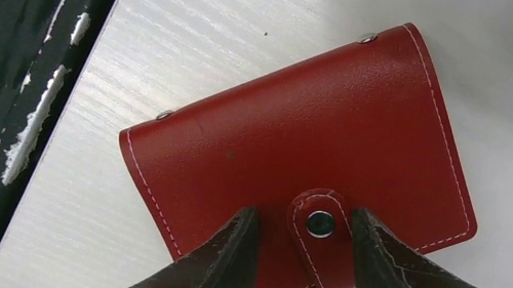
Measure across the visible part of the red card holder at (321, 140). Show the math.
True span ≈ 10.1 cm
Edge pixels: (163, 236), (449, 128)
Apparent span = √((449 - 163)² + (236 - 128)²) = 306 px
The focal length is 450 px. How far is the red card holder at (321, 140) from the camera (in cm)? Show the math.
Depth = focal length · true span / apparent span = 450 · 10.1 / 306 = 14.9 cm
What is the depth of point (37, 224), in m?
0.16
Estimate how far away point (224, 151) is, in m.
0.14
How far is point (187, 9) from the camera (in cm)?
15.3
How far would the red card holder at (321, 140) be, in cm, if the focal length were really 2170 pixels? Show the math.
Depth = focal length · true span / apparent span = 2170 · 10.1 / 306 = 71.6 cm
